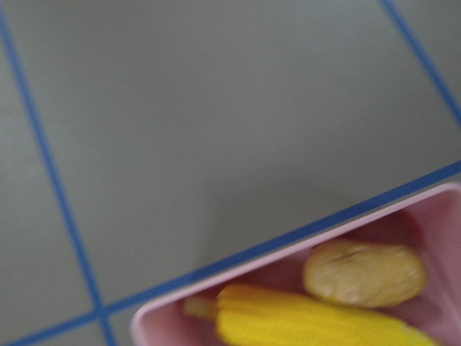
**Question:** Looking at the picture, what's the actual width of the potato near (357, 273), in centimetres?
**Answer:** 5.3cm

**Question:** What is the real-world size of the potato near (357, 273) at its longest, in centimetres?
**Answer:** 9.7cm

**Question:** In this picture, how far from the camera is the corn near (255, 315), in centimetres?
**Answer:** 26.9cm

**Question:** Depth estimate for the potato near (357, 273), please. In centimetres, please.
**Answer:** 26.8cm

